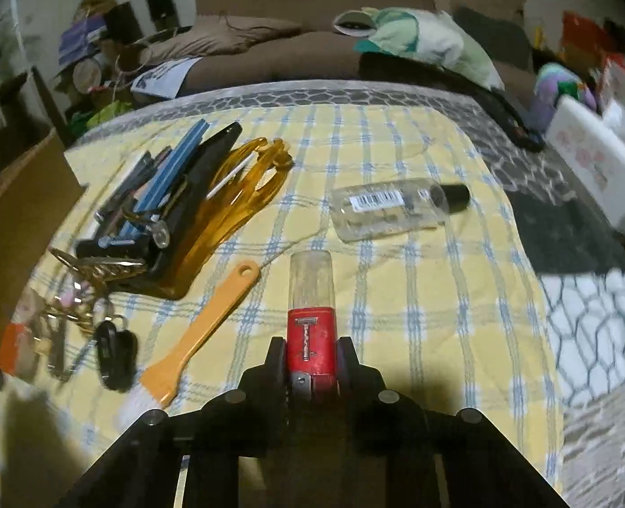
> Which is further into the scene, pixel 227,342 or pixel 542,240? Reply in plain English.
Between pixel 227,342 and pixel 542,240, the greater distance from the camera belongs to pixel 542,240.
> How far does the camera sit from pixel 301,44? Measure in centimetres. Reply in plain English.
The depth of pixel 301,44 is 73.8 cm.
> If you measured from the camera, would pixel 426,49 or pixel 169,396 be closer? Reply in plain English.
Depth-wise, of pixel 426,49 and pixel 169,396, the nearer is pixel 169,396.
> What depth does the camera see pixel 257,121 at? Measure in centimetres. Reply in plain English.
The z-distance from the camera to pixel 257,121 is 28.8 cm.
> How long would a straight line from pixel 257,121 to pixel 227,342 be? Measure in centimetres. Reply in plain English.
The distance of pixel 257,121 from pixel 227,342 is about 25.3 cm.
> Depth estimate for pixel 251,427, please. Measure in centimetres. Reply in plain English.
The z-distance from the camera to pixel 251,427 is 6.4 cm.
